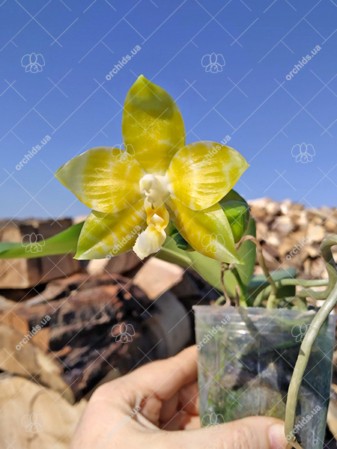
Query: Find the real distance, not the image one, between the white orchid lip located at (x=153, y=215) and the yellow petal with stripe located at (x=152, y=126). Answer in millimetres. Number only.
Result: 33
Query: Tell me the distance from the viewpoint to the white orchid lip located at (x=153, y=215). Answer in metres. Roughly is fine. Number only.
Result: 0.16
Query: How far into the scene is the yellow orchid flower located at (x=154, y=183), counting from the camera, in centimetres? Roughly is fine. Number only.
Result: 16
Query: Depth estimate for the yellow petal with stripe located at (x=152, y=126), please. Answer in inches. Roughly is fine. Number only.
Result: 6
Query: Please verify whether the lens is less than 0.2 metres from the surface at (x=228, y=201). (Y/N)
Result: Y.
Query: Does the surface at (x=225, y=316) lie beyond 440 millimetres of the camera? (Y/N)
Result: N.
